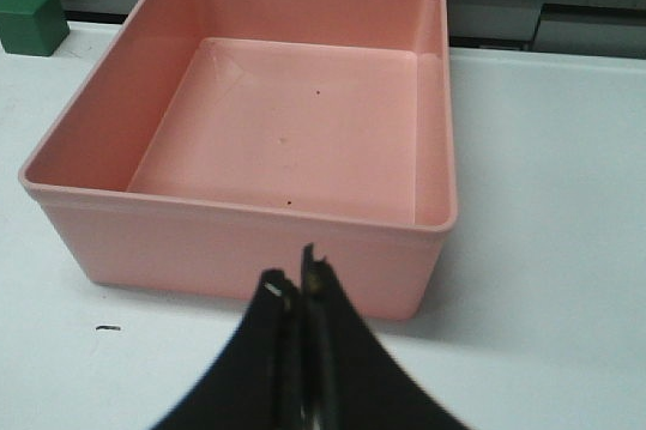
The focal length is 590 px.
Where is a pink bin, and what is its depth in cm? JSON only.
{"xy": [260, 116], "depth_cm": 51.3}
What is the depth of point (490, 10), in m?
0.57
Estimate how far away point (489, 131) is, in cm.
49.7
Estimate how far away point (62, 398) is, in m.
0.34
